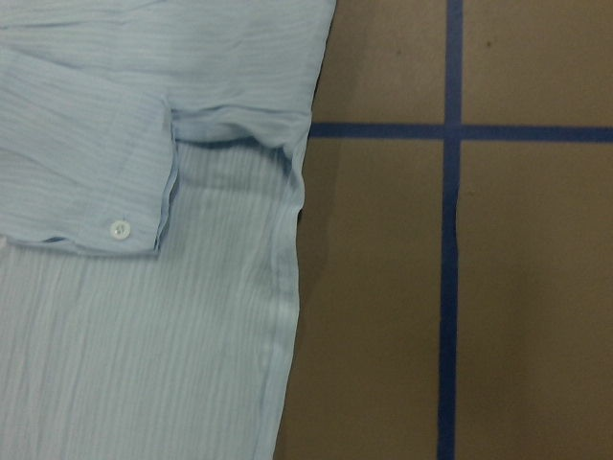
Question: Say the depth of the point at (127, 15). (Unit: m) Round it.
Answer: About 0.30 metres

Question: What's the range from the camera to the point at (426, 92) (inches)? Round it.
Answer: About 11 inches

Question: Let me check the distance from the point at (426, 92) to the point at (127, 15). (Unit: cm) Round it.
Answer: About 21 centimetres

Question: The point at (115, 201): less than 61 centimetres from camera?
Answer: Yes

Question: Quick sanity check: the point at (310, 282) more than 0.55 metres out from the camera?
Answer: No

